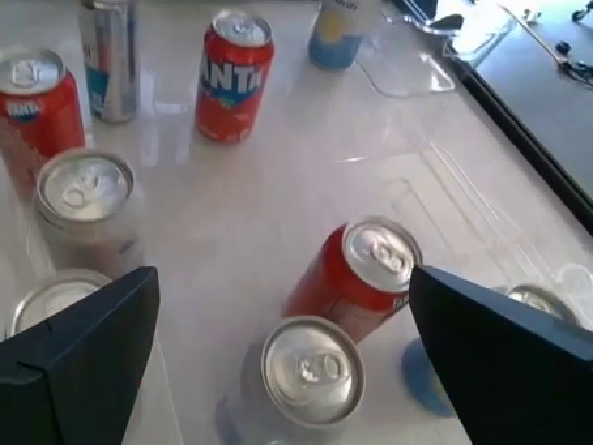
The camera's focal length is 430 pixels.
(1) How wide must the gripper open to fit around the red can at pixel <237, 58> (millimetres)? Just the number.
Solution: 62
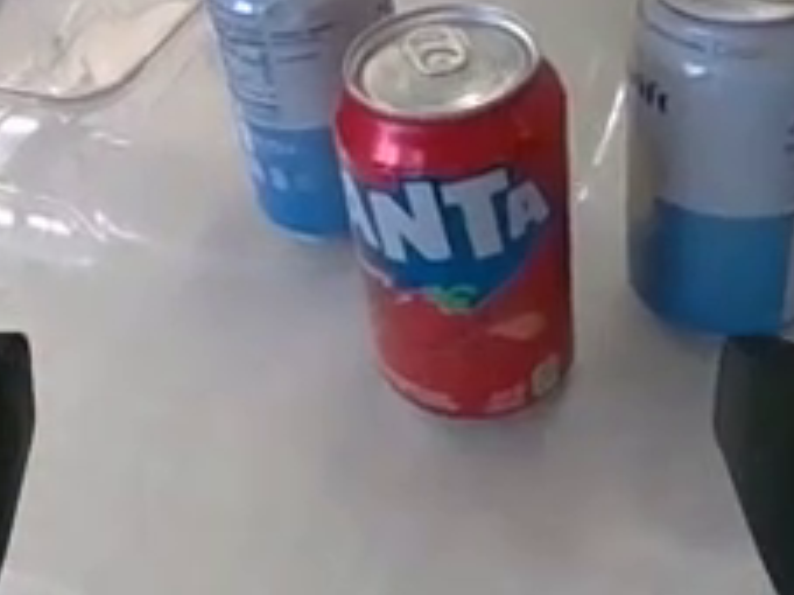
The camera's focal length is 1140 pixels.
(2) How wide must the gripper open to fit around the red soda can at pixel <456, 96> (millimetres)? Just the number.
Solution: 60
